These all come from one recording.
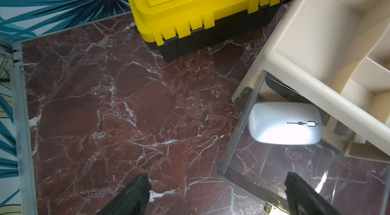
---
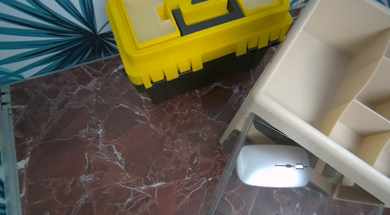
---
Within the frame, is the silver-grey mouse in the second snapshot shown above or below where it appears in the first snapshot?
below
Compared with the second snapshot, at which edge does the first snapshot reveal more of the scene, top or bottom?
bottom
